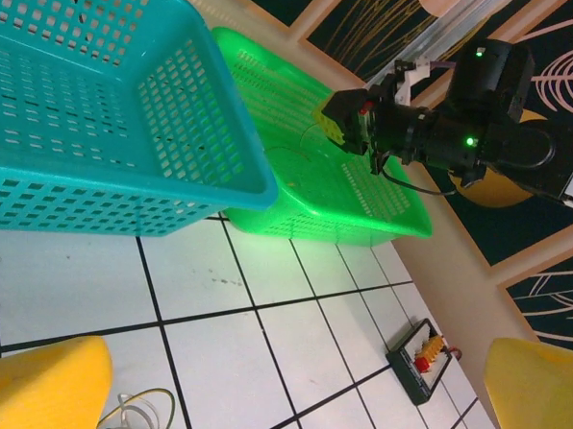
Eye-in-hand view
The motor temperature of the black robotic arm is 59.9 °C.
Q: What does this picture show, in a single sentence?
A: It shows a black robotic arm reaching over a green plastic basket beside a teal one on a white tiled surface.
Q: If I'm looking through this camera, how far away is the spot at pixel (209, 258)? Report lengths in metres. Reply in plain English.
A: From the lens, the spot at pixel (209, 258) is about 0.352 metres away.
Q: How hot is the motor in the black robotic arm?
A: 59.9 °C
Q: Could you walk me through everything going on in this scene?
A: Two perforated plastic baskets, one teal and one bright green, sit on a white tiled surface with dark grout lines. A black robotic arm with a small green light reaches in from the upper right over the green basket, and a small black box-like object holding something red and orange lies at the lower right. Yellow gripper tips show at the bottom left and right, with a loop of thin cable near the left one.
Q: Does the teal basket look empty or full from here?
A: It looks empty.
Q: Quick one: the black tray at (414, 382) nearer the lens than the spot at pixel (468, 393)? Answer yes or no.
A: yes
